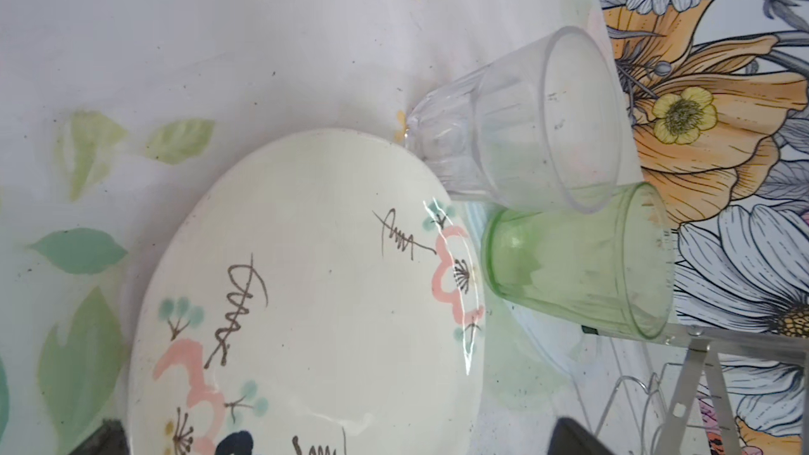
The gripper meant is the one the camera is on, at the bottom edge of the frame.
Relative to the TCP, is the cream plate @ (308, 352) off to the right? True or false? False
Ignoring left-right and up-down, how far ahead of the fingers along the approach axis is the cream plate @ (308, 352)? 9.5 cm
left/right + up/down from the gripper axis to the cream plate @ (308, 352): Left: 1.4 cm, down: 6.6 cm
